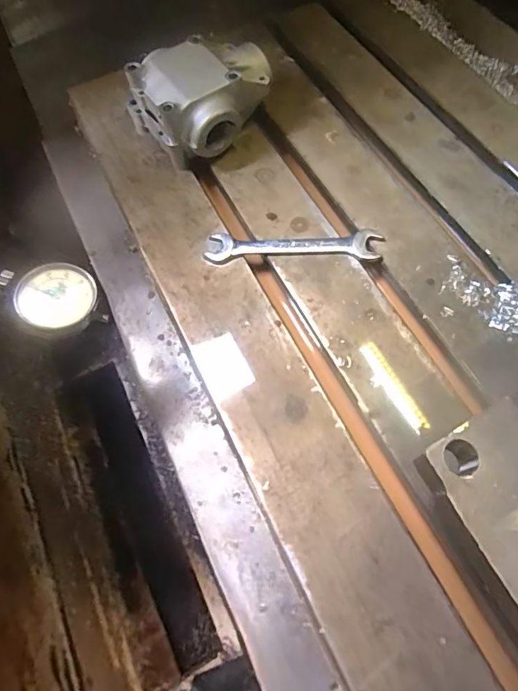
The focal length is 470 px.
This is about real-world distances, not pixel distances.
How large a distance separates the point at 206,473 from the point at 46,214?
1115mm

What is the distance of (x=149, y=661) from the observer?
0.867m

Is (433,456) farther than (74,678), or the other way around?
(74,678)

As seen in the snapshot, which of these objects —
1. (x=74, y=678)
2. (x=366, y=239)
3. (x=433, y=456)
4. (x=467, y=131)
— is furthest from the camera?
(x=74, y=678)

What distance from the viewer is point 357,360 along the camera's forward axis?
0.431 metres

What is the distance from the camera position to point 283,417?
42.1cm

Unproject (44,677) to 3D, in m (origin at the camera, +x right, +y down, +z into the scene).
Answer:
(-0.292, 0.440, 0.790)

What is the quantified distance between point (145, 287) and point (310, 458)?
285 mm

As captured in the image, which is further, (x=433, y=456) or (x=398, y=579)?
(x=398, y=579)

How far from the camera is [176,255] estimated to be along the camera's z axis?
482 mm

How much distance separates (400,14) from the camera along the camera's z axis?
589 mm

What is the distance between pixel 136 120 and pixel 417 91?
356mm

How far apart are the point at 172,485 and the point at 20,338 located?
1.353ft

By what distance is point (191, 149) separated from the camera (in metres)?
0.483

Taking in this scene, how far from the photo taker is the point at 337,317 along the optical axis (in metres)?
0.445

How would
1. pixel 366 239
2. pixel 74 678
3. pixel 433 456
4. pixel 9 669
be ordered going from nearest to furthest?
pixel 433 456
pixel 366 239
pixel 9 669
pixel 74 678

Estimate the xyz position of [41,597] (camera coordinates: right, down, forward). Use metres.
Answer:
(-0.328, 0.365, 0.846)

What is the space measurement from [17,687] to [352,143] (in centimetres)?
82.4

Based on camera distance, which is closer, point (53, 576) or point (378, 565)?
point (378, 565)

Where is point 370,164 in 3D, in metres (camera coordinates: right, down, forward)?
(0.130, -0.212, 0.501)

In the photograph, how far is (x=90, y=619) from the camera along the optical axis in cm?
87.6

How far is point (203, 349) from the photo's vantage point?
17.58 inches

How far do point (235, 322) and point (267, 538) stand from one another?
195 millimetres
